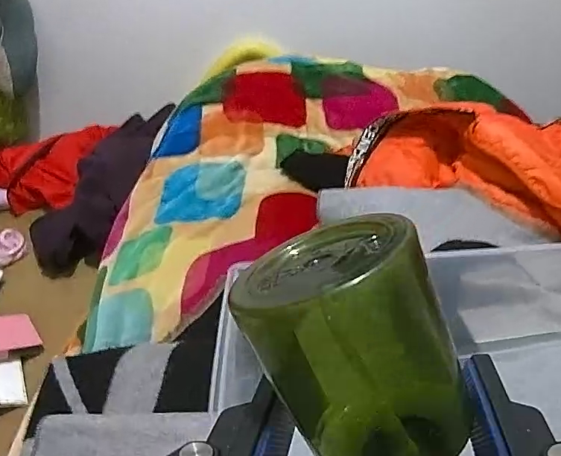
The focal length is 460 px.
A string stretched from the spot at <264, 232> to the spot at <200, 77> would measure 1.30 m.
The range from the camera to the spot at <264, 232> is 0.55 m.
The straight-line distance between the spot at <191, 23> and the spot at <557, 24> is 1.44 m.
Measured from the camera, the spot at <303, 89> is 0.83 m away.
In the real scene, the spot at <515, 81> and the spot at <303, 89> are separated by 1.28 m, point to point.
